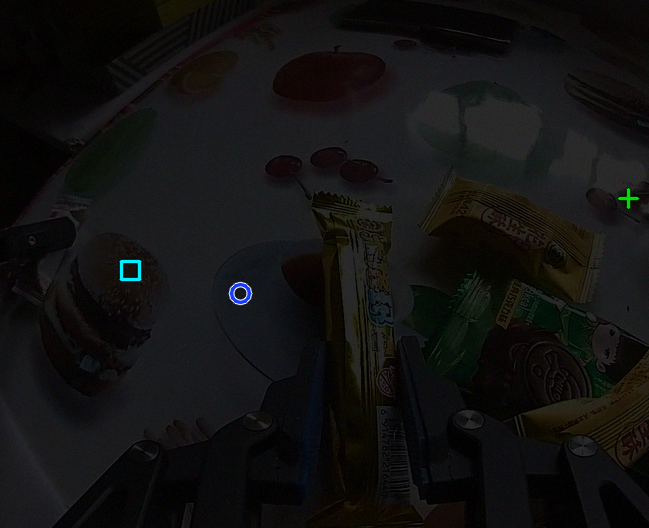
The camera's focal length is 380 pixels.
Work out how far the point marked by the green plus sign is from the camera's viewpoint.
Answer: 6.0 inches
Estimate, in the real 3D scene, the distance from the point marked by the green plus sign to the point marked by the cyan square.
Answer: 10.7 inches
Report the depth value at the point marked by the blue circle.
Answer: 6.3 inches
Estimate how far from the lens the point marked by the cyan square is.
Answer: 7.0 inches
